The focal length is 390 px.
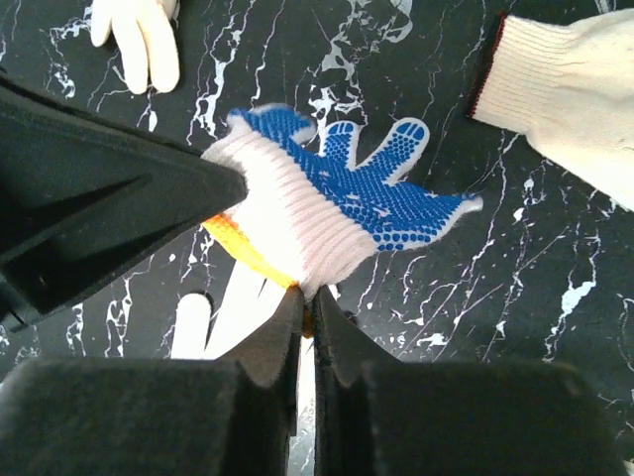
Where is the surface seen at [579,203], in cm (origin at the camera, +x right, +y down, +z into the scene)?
(18.1, -2.7, 26.6)

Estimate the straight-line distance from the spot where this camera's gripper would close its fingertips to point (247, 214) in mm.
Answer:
39

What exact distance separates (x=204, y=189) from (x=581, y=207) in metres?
0.256

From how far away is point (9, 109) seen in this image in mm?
98

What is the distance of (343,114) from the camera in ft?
1.001

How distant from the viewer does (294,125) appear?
185mm

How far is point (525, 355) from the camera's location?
0.279 m

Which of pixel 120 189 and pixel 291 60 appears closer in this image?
pixel 120 189

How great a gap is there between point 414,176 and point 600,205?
0.416 ft

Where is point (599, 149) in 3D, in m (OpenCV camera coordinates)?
(0.186, -0.061, 0.253)

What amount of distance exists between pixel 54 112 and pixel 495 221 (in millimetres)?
267

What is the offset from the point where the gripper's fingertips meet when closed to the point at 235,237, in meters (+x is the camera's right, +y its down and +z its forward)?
(-0.029, -0.021, 0.002)

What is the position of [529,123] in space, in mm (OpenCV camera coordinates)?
(145, -82, 264)

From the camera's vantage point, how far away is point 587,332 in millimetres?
268

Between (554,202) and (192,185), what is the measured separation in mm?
249

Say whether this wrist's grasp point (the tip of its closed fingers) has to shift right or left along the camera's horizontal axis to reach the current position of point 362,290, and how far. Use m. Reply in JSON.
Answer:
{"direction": "right", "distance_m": 0.038}

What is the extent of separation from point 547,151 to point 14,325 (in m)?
0.302

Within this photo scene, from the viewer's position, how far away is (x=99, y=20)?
0.352 m

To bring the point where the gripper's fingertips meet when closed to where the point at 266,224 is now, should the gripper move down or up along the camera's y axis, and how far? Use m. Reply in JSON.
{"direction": "up", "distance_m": 0.026}

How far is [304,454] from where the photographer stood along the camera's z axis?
0.324m

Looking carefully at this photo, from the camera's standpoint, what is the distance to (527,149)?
27.3 cm

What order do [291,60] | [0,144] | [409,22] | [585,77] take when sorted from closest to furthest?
[0,144]
[585,77]
[409,22]
[291,60]

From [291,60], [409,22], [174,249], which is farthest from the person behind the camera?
[174,249]

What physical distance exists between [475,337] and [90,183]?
0.877ft

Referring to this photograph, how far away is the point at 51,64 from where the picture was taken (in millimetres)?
378

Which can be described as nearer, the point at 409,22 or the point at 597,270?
the point at 597,270
